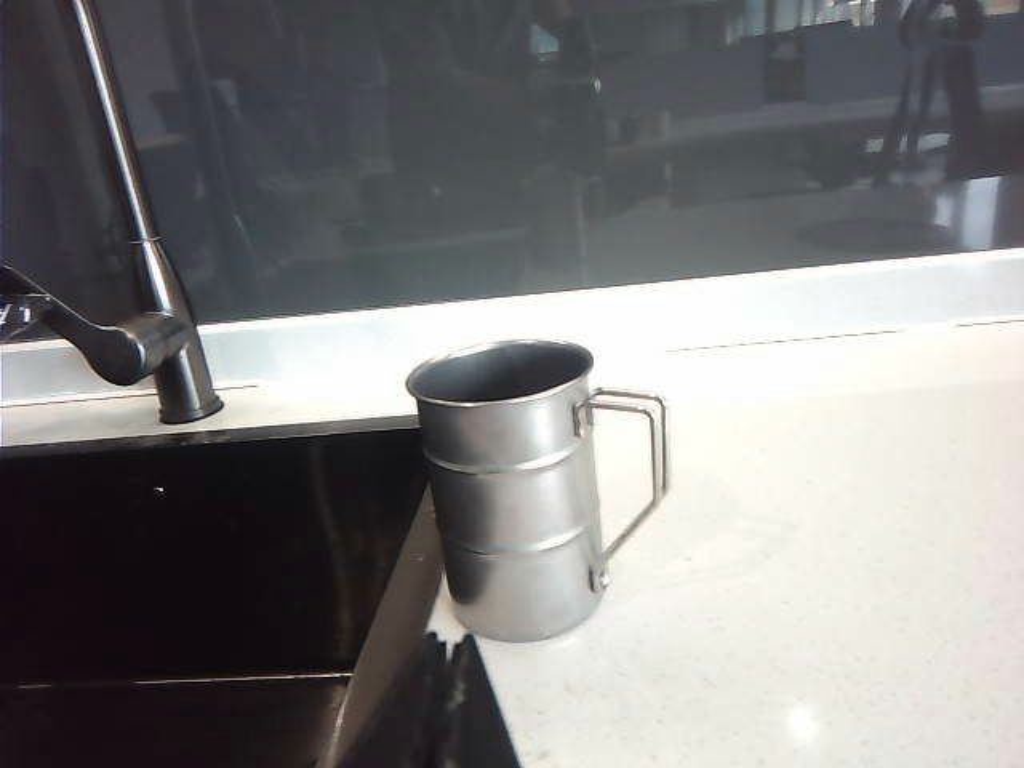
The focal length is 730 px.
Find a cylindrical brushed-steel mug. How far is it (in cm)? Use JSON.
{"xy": [506, 407], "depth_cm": 25.5}
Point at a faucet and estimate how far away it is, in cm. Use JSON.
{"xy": [157, 343], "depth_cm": 53.0}
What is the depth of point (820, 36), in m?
0.55
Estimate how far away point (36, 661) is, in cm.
59.2
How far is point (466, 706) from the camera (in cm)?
8.2
